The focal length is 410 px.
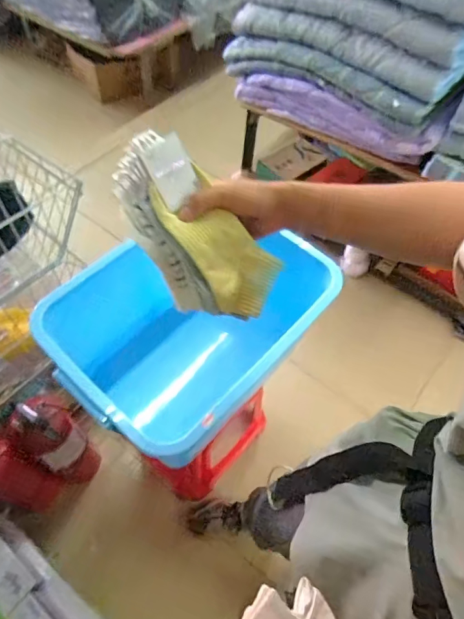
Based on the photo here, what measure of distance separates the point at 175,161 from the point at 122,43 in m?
2.08

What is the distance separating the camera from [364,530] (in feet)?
1.22

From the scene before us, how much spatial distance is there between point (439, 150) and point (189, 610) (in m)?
1.78

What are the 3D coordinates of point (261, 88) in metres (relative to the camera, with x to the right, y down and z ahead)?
(0.098, -0.738, 1.372)

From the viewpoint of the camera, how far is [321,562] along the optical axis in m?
0.41

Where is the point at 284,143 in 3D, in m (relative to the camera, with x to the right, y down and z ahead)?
(0.229, -0.722, 1.794)

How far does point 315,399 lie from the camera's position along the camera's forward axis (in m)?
1.49

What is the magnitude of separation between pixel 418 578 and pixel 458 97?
121.6cm

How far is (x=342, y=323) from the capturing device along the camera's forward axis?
1.45 meters

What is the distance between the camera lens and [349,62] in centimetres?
115.6

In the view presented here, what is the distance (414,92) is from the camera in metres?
1.14

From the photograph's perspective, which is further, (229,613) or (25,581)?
(229,613)

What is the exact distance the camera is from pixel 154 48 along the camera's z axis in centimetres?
218.1

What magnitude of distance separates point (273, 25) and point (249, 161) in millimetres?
663

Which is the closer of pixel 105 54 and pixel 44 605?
pixel 44 605

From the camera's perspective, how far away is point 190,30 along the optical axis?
7.222 ft

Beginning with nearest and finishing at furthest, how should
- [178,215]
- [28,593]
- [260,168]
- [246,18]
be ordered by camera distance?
[178,215] → [28,593] → [246,18] → [260,168]

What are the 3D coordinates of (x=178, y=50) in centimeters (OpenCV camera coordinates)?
(-29.8, -143.1, 227.7)

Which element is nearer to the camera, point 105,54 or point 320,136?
point 320,136

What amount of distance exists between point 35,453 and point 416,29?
1.44m

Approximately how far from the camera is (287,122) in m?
1.42

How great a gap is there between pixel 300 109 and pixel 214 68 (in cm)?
136.4

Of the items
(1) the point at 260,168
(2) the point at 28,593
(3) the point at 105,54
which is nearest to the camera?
(2) the point at 28,593
